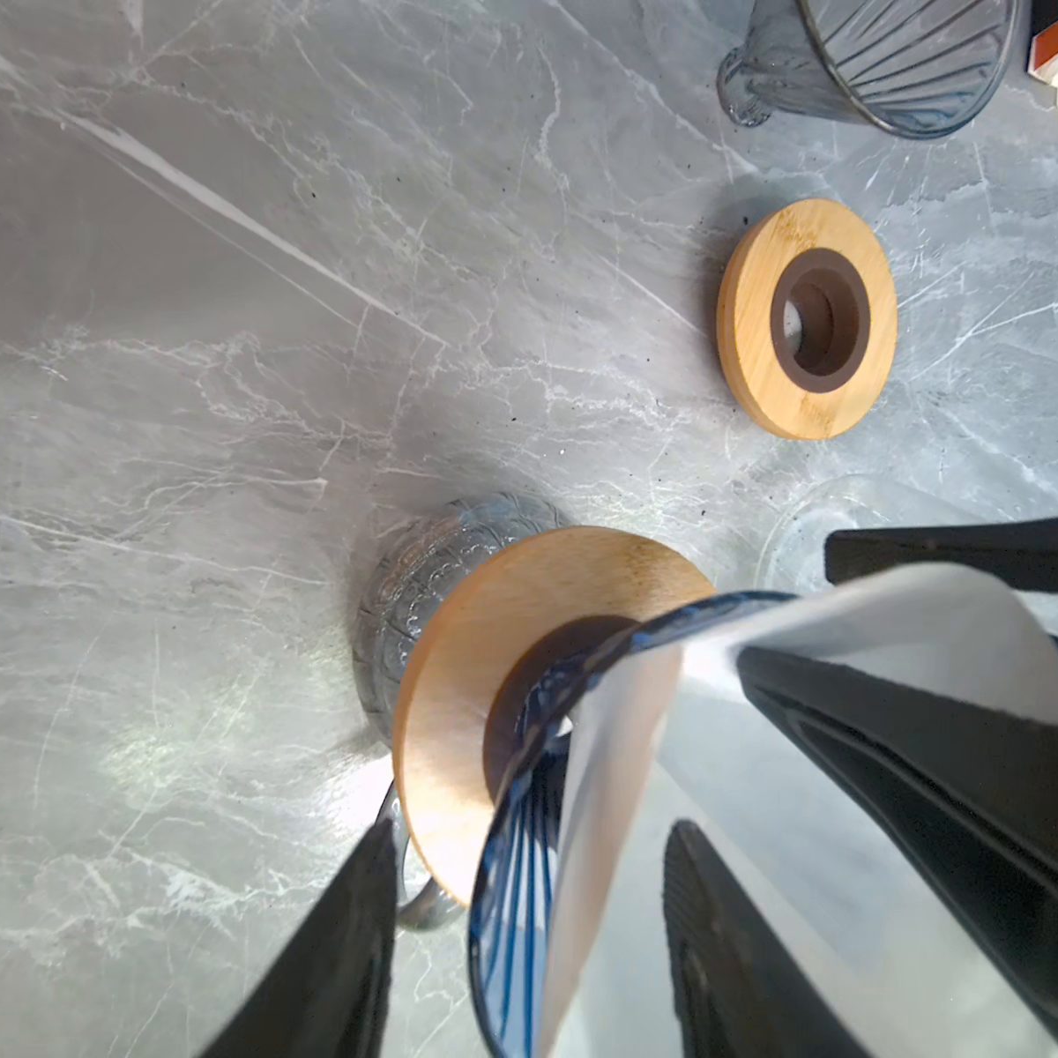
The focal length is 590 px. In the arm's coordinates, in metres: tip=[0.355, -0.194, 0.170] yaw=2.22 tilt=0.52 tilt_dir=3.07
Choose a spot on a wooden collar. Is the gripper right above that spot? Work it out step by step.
Wooden collar: pixel (488, 659)
Where the gripper would land: (455, 730)
Offset right in the picture: about 0.008 m
Offset up in the picture: about 0.015 m
Picture right, in the arm's axes = (cos(yaw), sin(yaw)) = (cos(2.22), sin(2.22)) = (-0.605, 0.797)
Picture up, in the arm's axes = (-sin(yaw), cos(yaw)) = (-0.797, -0.605)
Move = offset right * picture right + offset up * picture up = 0.008 * (-0.605, 0.797) + 0.015 * (-0.797, -0.605) = (-0.017, -0.003) m
Target = tip + move = (0.355, -0.194) + (-0.017, -0.003) = (0.338, -0.197) m
Length of the move = sqrt((-0.017)^2 + (-0.003)^2) = 0.017 m
Lined up (within 0.02 m)? 0.017 < 0.02, so yes
